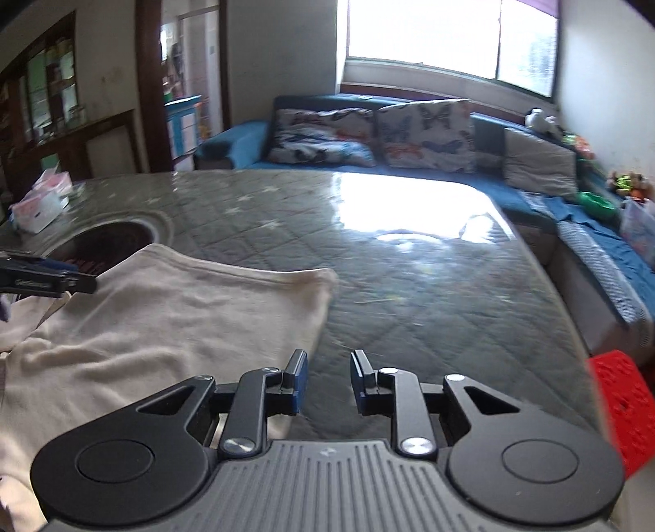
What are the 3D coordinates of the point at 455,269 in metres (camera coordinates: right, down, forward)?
(0.137, -0.014, 0.308)

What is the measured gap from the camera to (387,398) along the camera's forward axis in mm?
90

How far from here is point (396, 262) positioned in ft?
1.041

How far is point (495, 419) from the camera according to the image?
0.059 meters

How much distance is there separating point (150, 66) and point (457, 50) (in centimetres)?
263.4

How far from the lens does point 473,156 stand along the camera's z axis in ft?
5.362

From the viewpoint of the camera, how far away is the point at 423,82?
2.093 meters

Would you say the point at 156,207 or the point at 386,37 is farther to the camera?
the point at 386,37

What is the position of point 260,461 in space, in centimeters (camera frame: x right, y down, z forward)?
(-1.3, 3.5, 5.2)

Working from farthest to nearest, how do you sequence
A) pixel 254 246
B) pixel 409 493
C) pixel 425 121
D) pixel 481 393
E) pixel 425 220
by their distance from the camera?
pixel 425 121 > pixel 425 220 > pixel 254 246 > pixel 481 393 > pixel 409 493

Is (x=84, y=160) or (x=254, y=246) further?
(x=84, y=160)

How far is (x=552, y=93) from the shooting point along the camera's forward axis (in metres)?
1.892

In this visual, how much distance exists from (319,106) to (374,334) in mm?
1899

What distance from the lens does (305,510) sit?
0.134ft

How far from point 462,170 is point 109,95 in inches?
114.24

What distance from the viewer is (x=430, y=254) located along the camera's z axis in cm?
33.0

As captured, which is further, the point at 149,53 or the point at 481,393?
the point at 149,53

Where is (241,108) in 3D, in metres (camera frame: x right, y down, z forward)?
(-0.617, -1.256, 1.871)

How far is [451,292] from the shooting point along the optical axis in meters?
0.280

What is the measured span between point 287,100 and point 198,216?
1.741 meters

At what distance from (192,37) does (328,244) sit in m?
4.591

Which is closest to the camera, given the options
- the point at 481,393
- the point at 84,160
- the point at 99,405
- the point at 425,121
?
the point at 481,393

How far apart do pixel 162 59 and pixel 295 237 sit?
105.71 inches
